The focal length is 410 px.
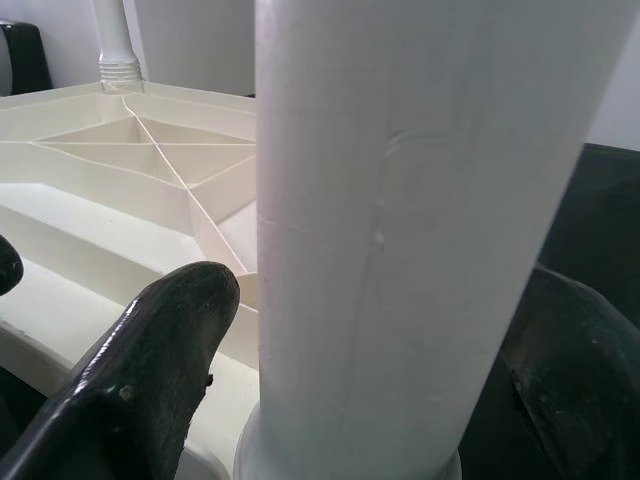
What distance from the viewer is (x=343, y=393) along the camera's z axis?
2.42 inches

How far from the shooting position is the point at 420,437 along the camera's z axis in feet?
0.22

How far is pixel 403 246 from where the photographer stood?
2.02 inches

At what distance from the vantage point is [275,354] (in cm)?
6.6

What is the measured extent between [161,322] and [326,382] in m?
0.03

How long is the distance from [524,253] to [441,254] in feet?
0.04

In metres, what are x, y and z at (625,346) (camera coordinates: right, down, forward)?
(0.047, 0.017, 0.062)

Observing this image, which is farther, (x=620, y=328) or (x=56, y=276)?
(x=56, y=276)

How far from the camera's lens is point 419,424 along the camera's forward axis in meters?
0.06

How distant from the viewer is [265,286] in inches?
2.48

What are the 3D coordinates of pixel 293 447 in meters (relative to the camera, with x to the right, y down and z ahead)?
(-0.005, 0.038, 0.072)

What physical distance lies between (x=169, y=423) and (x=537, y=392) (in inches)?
2.40

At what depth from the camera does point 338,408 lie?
0.207ft

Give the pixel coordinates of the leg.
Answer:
(399, 219)

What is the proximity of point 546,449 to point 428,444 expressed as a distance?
0.02 m

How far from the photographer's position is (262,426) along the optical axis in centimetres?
7.9

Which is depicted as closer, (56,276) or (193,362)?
(193,362)

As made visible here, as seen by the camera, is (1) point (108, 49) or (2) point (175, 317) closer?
(2) point (175, 317)
